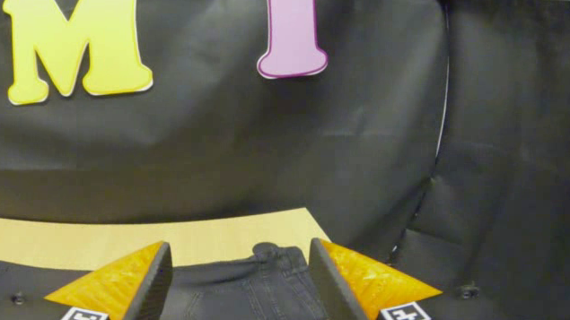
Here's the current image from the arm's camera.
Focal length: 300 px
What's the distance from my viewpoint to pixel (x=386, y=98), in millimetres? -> Approximately 696mm
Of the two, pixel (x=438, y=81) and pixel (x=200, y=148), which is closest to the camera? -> Pixel (x=200, y=148)
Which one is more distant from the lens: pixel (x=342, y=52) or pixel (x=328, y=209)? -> Pixel (x=328, y=209)
